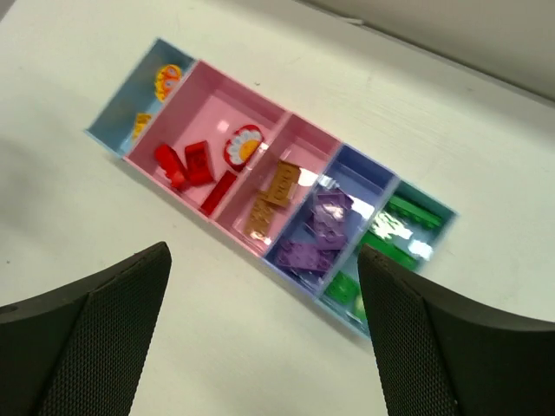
right or left: where does the red lego at (x=197, y=153) have to go to get to the purple lego at (x=301, y=256)?
Answer:
right
Is the purple lego at (x=301, y=256) too wide to be grasped by fingers that can open only to 10 mm? Reply YES or NO.
Answer:
YES
With respect to the image's vertical axis, is the red lego at (x=197, y=153) displaced down or up from the purple lego at (x=301, y=256)?
Answer:
up
